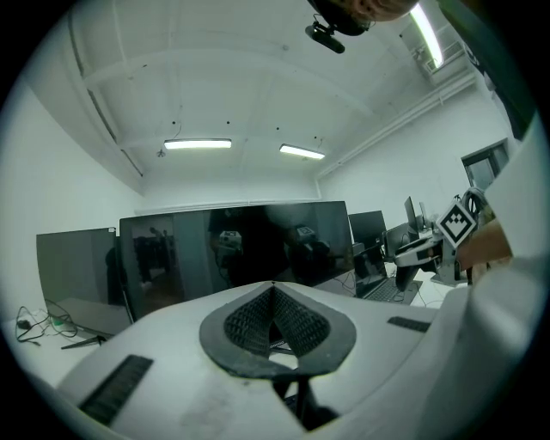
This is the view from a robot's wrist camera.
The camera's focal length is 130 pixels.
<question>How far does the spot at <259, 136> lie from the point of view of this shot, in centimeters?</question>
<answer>282.0 cm</answer>
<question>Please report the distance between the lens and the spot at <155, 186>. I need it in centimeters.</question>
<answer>281.6 cm</answer>
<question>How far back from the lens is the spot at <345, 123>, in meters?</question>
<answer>2.591 m</answer>
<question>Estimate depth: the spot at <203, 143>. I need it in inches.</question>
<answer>76.8 in</answer>
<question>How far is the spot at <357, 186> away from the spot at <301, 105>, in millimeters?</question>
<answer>2641 mm</answer>
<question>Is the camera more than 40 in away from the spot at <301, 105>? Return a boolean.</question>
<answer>True</answer>
